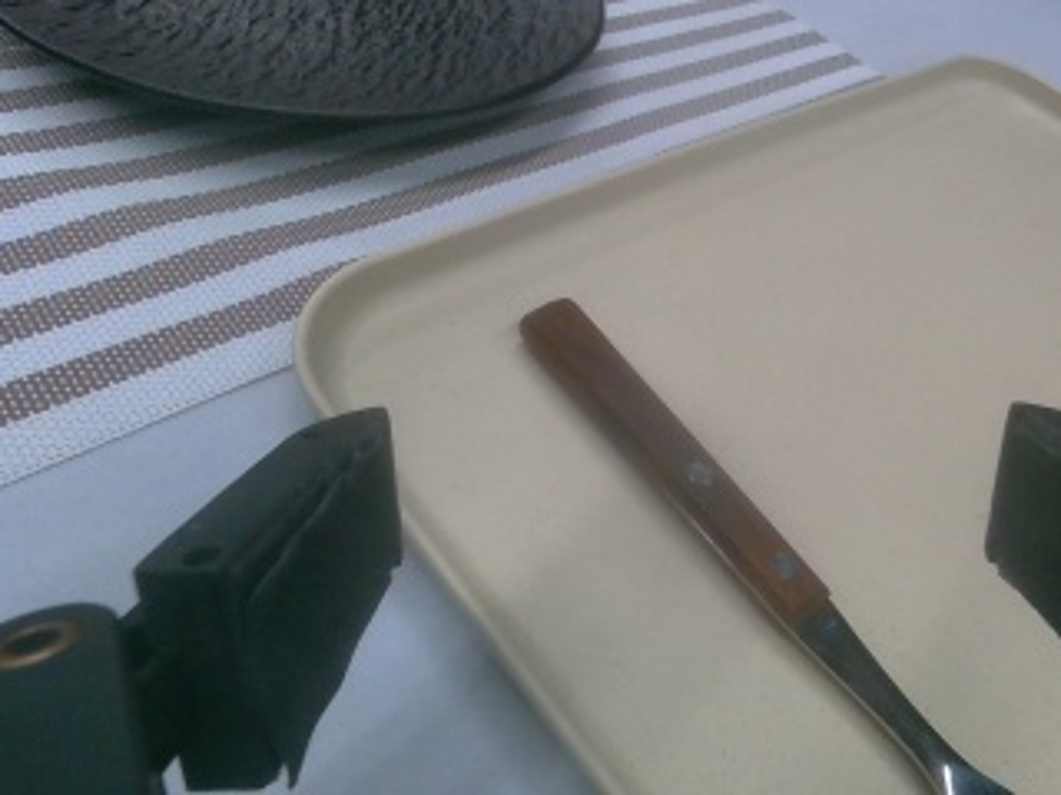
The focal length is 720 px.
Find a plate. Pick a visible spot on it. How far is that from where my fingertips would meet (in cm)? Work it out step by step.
Where the fingertips would meet: pixel (685, 445), depth ≈ 11.4 cm
Plate: pixel (303, 41), depth ≈ 25.1 cm
Forward = object depth - fingertip depth = 25.1 - 11.4 = 13.7 cm
Right of the fingertips ≈ -12.2 cm
Down from the fingertips ≈ -13.3 cm
Distance = √(forward² + right² + down²) = √(13.7² + (-12.2)² + (-13.3)²) = 22.7 cm
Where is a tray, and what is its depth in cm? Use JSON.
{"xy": [916, 299], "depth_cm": 24.1}
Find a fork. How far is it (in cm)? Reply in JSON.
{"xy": [684, 475], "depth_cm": 16.5}
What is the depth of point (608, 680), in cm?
14.0
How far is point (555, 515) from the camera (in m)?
0.161
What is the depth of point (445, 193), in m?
0.227
